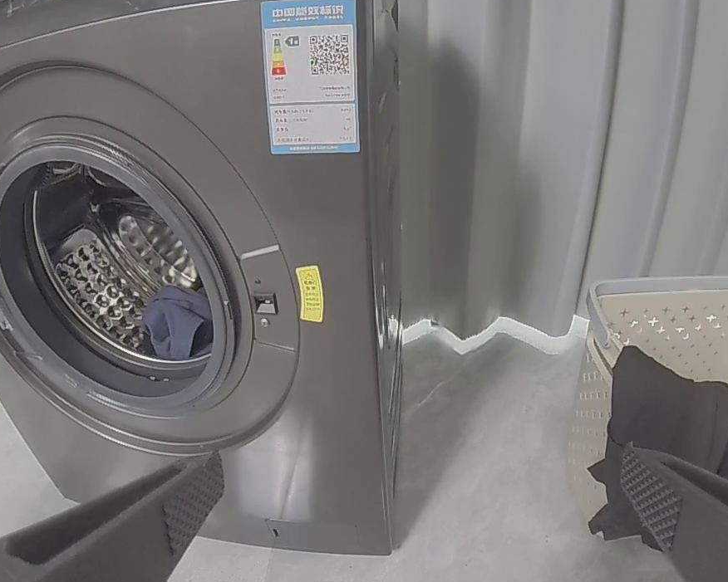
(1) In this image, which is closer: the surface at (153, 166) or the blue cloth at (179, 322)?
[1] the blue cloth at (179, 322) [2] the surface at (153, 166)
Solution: [2] the surface at (153, 166)
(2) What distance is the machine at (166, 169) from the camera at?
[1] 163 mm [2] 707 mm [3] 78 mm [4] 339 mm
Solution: [4] 339 mm
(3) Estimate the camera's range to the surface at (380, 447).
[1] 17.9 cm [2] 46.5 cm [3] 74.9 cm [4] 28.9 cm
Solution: [2] 46.5 cm
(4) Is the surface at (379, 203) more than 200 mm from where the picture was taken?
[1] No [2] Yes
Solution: [2] Yes
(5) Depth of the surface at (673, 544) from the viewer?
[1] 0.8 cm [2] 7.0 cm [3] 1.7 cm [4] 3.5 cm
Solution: [2] 7.0 cm
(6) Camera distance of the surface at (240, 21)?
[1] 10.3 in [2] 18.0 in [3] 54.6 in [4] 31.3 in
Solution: [1] 10.3 in
